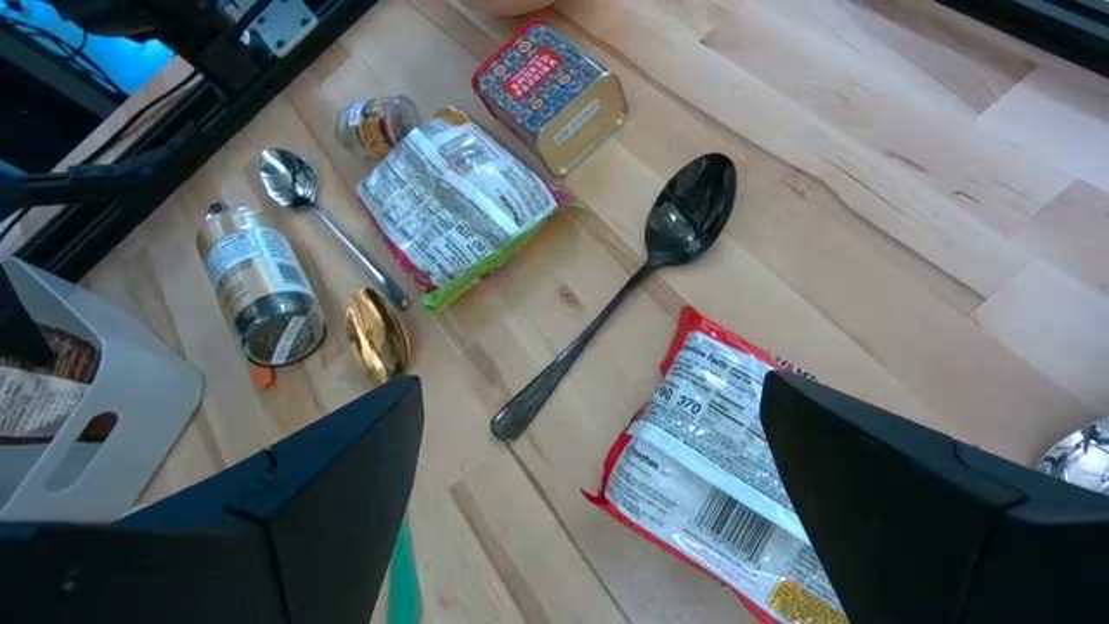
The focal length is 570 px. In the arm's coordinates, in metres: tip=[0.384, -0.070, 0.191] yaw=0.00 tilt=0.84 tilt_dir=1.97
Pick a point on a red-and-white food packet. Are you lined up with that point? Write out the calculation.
Red-and-white food packet: at (728, 460)
Going straight down, the gripper lands at: (724, 487)
Error right in the picture ≈ 0.003 m
Error up in the picture ≈ 0.012 m
Picture right, in the arm's axes = (cos(yaw), sin(yaw)) = (cos(0.00), sin(0.00)) = (1.000, 0.000)
Picture up, in the arm's axes = (-sin(yaw), cos(yaw)) = (0.000, 1.000)
Move = error right × picture right + error up × picture up = 0.003 × (1.000, 0.000) + 0.012 × (0.000, 1.000) = (0.003, 0.012) m
Target = tip + move = (0.384, -0.070) + (0.003, 0.012) = (0.387, -0.058) m
Distance to move = √(0.003² + 0.012²) = 0.012 m
Lined up (within 0.02 m)? 0.012 < 0.02, so yes
